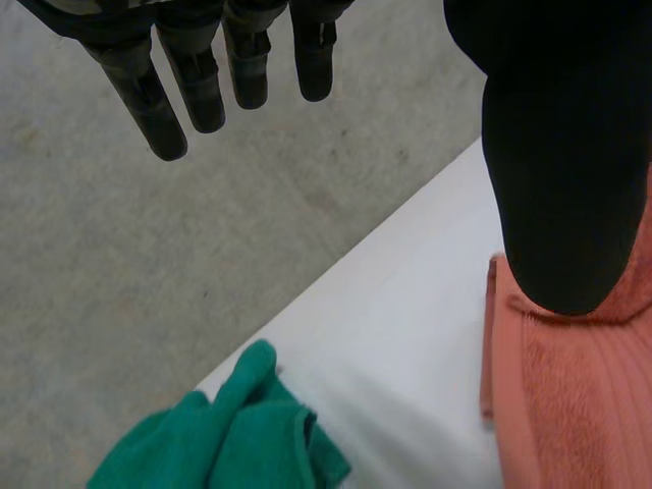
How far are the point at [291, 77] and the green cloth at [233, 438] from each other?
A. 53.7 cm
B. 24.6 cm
A
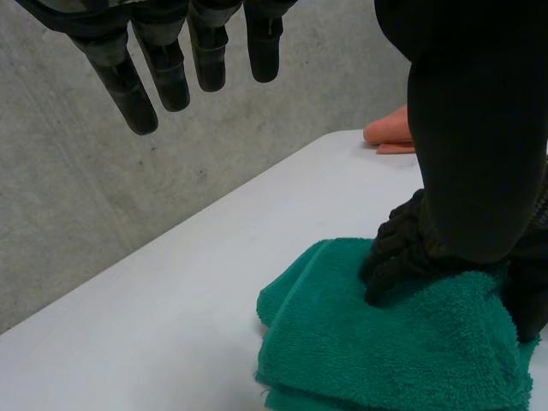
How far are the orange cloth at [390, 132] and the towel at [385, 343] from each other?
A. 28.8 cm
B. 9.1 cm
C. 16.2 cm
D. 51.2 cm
D
